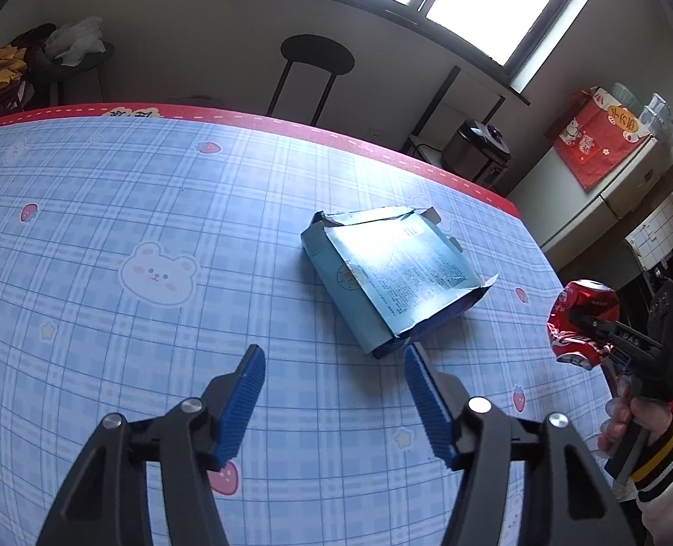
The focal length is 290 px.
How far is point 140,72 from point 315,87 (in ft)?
2.384

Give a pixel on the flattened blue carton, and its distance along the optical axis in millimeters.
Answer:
(395, 278), 230 millimeters

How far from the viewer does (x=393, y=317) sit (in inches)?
7.87

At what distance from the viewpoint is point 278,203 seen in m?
0.272

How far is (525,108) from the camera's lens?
1.128m

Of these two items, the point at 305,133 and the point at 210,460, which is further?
the point at 305,133

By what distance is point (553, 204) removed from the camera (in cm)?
124.4

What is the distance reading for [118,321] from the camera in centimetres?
15.9

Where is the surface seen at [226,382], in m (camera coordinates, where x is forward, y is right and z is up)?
(0.084, -0.036, -0.036)

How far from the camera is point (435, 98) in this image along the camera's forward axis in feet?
3.600

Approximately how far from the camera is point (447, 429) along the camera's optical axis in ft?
0.223

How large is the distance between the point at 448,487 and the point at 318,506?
111 mm

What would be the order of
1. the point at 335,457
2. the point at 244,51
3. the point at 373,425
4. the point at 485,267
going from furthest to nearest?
the point at 244,51
the point at 485,267
the point at 373,425
the point at 335,457

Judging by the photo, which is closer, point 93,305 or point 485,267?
point 93,305

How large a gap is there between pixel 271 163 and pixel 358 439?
0.939 ft

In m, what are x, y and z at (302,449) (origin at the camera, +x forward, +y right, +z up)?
(0.163, -0.023, -0.117)

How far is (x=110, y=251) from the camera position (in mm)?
181

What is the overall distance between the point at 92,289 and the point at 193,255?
0.300 ft
